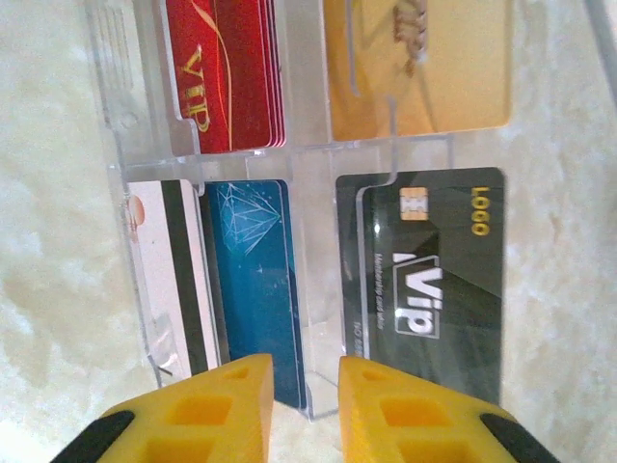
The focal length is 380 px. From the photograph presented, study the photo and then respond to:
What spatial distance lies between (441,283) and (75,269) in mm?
152

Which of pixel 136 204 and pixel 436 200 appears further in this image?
pixel 136 204

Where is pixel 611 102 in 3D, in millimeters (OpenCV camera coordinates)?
(260, -111, 315)

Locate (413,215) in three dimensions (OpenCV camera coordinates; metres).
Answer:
(0.037, -0.006, 0.127)

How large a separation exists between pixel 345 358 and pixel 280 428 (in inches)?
6.43

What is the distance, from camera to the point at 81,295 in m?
0.169

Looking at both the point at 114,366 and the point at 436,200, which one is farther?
the point at 114,366

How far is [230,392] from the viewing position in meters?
0.071

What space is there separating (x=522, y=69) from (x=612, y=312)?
0.856 feet

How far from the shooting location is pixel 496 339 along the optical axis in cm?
12.3

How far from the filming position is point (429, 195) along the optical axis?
0.124 meters

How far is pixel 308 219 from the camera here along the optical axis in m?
0.212

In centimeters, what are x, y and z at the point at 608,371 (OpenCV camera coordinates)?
(30.9, 13.8, 37.8)

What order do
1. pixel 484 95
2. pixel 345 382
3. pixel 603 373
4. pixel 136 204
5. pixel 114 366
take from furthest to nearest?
pixel 603 373
pixel 114 366
pixel 136 204
pixel 484 95
pixel 345 382

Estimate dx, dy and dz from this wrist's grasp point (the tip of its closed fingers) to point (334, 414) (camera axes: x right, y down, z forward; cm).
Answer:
(1.9, 7.9, 14.4)

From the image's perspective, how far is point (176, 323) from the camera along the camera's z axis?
6.24 inches

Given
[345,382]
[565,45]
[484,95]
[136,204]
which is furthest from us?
[565,45]

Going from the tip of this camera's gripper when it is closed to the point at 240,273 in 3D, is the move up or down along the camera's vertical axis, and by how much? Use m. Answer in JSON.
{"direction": "up", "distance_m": 0.020}

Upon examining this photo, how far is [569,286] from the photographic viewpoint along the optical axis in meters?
0.328

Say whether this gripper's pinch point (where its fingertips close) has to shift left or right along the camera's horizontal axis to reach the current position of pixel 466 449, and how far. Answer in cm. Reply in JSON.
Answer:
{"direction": "right", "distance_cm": 2.4}

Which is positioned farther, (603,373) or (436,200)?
(603,373)

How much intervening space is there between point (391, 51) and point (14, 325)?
184mm

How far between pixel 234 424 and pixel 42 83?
16.0 centimetres

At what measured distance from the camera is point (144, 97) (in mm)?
168

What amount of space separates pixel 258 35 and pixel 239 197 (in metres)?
0.053

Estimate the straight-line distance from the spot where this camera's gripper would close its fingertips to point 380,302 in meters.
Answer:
0.053

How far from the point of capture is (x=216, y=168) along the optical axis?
0.184 m
